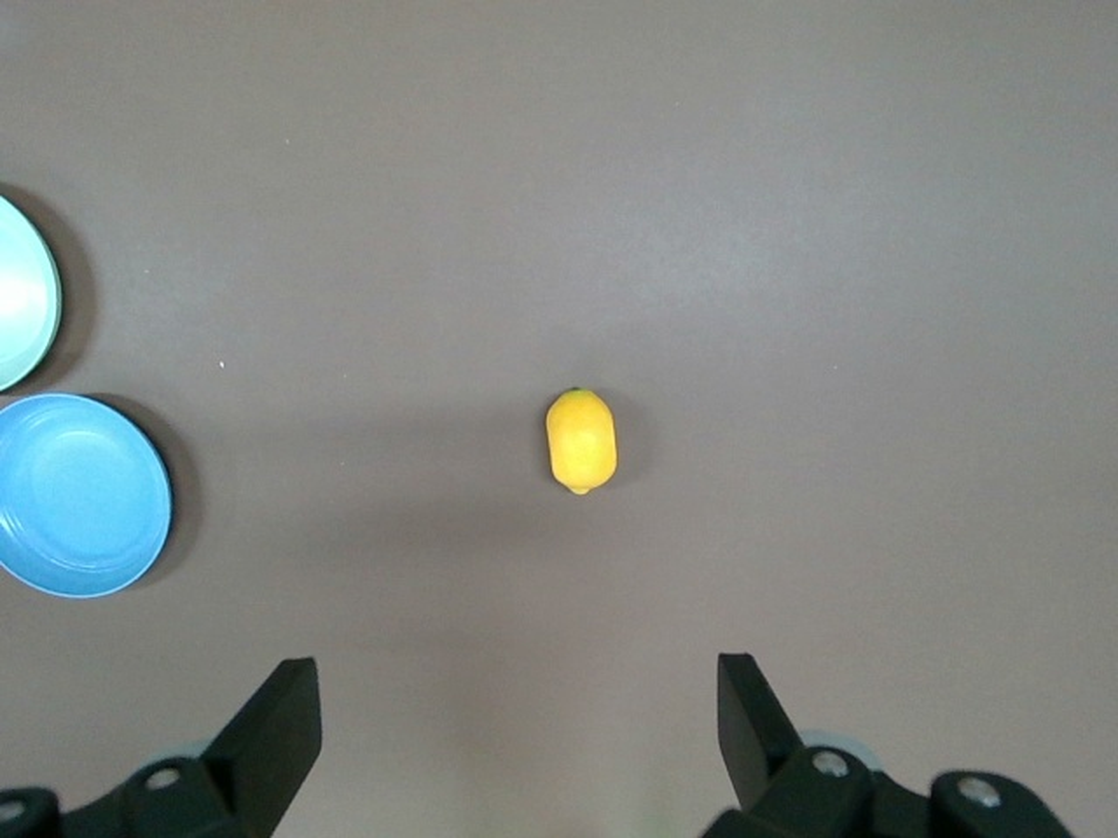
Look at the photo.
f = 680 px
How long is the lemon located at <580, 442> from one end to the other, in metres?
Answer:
0.088 m
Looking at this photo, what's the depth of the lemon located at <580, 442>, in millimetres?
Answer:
552 mm
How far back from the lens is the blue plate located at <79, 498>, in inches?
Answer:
25.4 in
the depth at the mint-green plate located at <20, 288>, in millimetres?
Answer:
611 mm
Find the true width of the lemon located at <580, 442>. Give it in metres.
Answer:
0.060 m
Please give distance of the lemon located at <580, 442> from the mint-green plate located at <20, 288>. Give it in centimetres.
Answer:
53.1 cm
